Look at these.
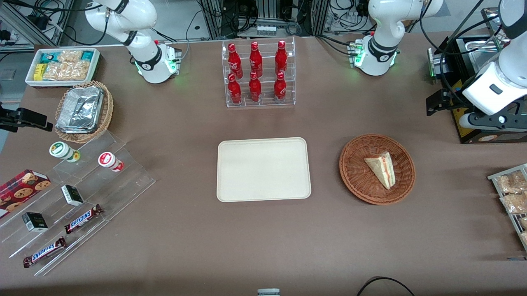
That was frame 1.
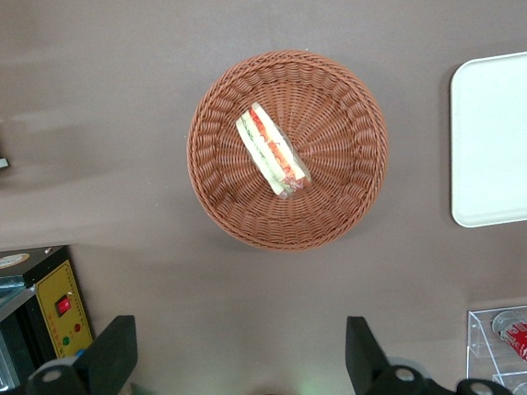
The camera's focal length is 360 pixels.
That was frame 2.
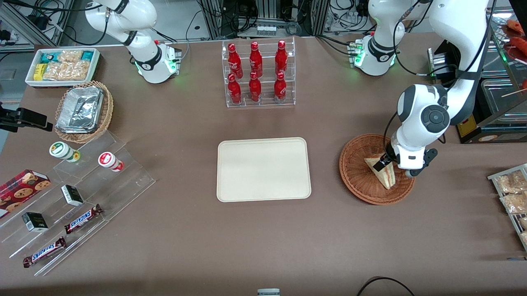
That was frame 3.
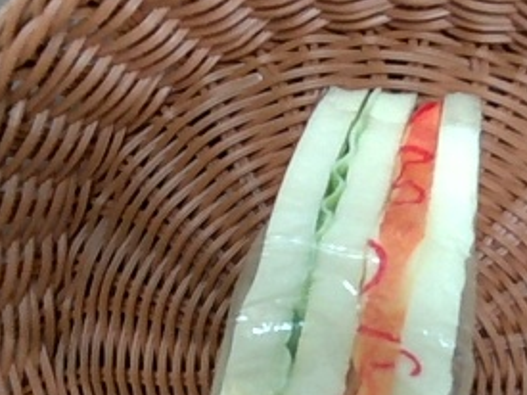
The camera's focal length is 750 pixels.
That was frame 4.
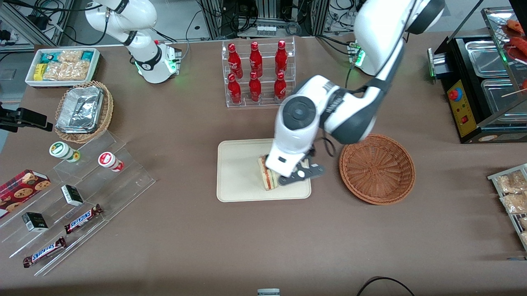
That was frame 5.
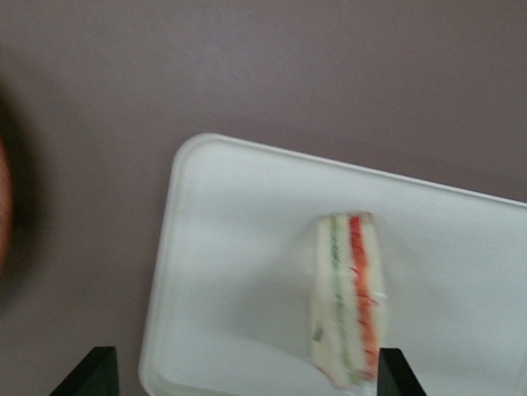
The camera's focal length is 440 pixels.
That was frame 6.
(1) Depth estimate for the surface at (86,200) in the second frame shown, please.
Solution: 60.6 cm
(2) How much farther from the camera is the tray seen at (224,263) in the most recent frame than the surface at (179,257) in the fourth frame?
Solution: 15.7 cm
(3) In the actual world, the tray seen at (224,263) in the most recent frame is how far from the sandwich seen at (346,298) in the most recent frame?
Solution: 12.2 cm
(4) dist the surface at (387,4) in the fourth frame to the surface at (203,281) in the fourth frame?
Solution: 10.5 cm
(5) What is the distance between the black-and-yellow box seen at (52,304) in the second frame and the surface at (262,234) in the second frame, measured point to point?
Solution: 35.3 cm
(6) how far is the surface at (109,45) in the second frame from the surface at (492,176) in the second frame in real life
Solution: 63.5 cm
